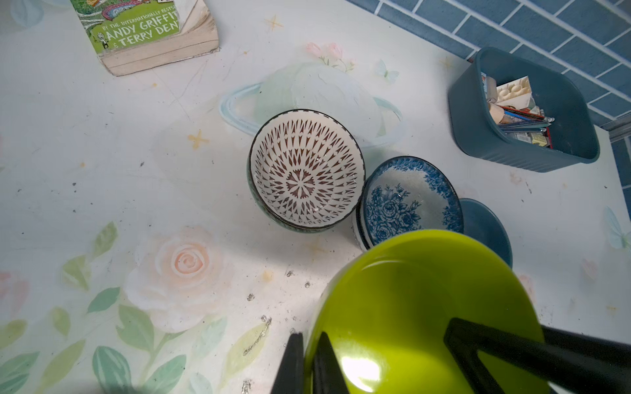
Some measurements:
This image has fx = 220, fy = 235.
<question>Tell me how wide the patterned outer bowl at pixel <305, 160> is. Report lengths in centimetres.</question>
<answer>11.5 centimetres or so.</answer>
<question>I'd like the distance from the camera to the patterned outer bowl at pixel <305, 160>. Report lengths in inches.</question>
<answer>10.2 inches or so.</answer>
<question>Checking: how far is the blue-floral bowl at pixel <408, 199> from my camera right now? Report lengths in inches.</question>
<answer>Maybe 10.8 inches.</answer>
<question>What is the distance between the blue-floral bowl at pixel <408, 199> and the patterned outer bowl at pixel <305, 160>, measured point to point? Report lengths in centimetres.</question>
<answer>Looks like 13.6 centimetres.</answer>
